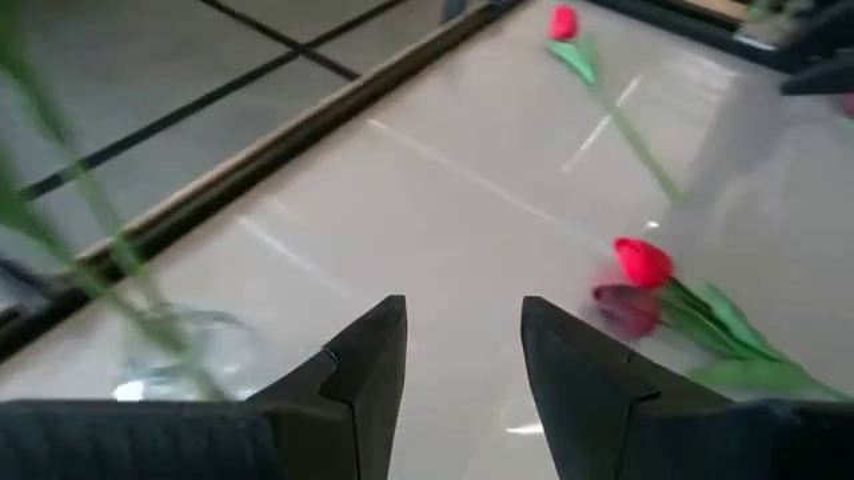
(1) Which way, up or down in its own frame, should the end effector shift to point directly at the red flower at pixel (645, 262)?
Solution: down
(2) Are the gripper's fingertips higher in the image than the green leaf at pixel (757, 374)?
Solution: yes
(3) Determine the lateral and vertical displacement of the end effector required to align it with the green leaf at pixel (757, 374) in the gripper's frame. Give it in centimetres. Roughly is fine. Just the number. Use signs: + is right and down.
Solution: (21, 13)
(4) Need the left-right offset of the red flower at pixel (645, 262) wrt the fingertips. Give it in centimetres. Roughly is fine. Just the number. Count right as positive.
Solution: 15
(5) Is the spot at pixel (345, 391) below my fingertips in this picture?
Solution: yes
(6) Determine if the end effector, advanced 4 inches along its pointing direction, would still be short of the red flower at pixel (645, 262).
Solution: yes
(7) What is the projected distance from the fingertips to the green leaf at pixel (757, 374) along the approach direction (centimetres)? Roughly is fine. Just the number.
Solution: 15
